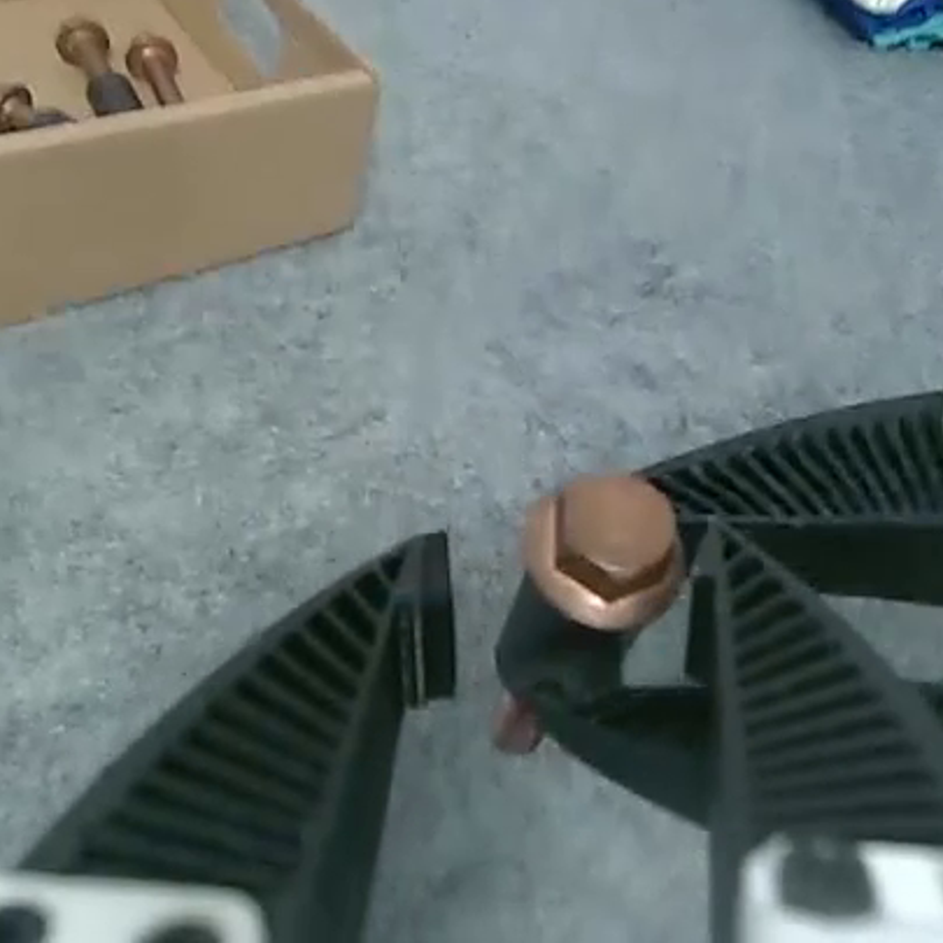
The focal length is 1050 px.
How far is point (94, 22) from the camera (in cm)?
42.4
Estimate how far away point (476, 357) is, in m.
0.380
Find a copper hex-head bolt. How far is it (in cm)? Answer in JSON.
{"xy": [601, 546], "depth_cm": 13.2}
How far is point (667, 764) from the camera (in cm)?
13.6
